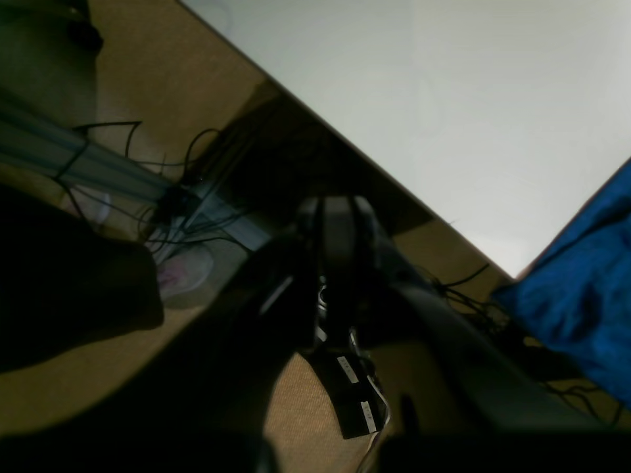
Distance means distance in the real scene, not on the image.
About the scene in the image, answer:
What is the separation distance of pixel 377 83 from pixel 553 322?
0.659 feet

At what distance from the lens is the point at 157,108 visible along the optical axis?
3.284ft

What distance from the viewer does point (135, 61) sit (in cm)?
101.3

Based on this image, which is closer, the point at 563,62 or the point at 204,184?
the point at 563,62

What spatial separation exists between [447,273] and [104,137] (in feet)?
3.310

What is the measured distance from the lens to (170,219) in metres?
0.919

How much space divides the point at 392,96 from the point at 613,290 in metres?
0.201

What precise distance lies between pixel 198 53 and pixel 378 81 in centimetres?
94.4

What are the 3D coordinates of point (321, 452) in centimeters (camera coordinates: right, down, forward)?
(1.6, 59.6, 97.3)

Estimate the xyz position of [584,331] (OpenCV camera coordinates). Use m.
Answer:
(0.179, 0.063, 0.228)

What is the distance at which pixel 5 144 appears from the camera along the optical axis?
0.375m

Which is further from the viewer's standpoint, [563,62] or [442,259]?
[442,259]

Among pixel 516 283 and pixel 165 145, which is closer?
pixel 516 283

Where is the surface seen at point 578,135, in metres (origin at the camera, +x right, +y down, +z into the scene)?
(0.187, -0.072, 0.244)

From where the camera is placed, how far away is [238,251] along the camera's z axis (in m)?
0.955

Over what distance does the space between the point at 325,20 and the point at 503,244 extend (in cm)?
19.7

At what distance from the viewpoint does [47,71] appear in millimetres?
1011

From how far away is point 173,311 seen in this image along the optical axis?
96.3 cm

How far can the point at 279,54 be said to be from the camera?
0.242 meters

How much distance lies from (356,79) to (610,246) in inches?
8.28

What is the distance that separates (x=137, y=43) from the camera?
1017 millimetres
